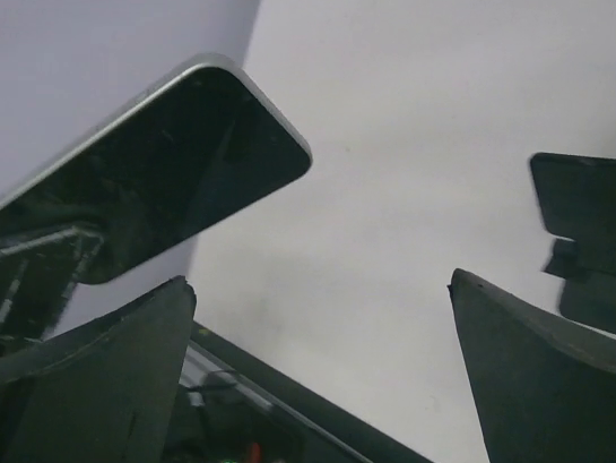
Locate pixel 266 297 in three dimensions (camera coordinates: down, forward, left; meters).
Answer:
(0.084, 0.566, 0.053)

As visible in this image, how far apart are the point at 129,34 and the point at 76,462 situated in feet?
2.423

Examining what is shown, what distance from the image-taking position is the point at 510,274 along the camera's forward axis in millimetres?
347

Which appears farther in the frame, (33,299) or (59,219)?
(33,299)

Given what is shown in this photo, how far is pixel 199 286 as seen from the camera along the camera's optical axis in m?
0.690

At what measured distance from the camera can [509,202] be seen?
1.181 ft

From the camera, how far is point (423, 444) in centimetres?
36.9

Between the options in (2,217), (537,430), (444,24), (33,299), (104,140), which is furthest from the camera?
(444,24)

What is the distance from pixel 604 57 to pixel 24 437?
1.352 ft

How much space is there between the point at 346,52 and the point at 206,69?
1.437 feet

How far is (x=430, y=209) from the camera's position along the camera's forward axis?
414 mm

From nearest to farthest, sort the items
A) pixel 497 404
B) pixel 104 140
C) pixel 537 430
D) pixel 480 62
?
pixel 537 430 < pixel 497 404 < pixel 104 140 < pixel 480 62

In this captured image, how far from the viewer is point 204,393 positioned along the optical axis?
52.1cm

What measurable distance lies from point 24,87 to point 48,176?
0.545 metres

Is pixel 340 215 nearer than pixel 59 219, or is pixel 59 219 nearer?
pixel 59 219

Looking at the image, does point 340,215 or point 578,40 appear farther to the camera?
point 340,215

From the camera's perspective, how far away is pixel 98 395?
8.9 centimetres

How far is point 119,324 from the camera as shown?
102 millimetres

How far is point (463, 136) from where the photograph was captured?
40.3 centimetres

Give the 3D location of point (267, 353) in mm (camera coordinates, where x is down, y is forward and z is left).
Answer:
(149, 541, 49)

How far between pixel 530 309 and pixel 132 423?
0.098 metres

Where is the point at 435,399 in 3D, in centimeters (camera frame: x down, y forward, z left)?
(14.2, 37.0, -10.9)

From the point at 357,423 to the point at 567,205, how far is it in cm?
28.6
